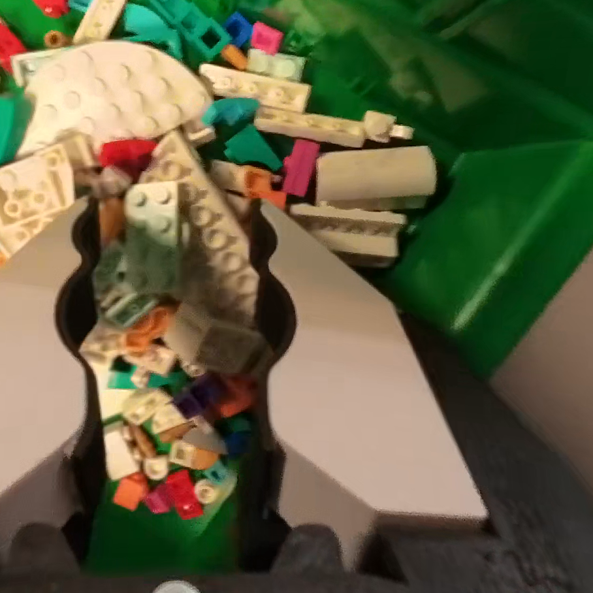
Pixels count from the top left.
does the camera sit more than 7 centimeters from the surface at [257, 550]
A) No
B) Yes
B
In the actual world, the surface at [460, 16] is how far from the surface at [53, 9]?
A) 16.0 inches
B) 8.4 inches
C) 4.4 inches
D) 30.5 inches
C
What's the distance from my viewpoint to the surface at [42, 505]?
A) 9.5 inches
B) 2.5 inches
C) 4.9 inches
B
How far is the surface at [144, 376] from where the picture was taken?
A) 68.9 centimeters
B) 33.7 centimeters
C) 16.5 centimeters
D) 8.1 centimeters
C
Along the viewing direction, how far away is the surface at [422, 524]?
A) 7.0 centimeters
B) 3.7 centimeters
A
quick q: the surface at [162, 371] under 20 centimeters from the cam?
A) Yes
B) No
A
